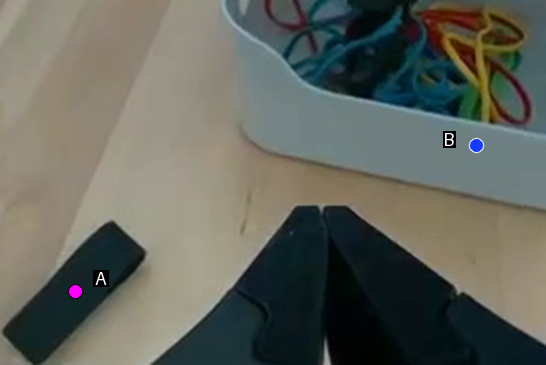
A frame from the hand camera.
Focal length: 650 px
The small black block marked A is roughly 2.1 cm across.
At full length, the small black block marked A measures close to 6.0 cm.
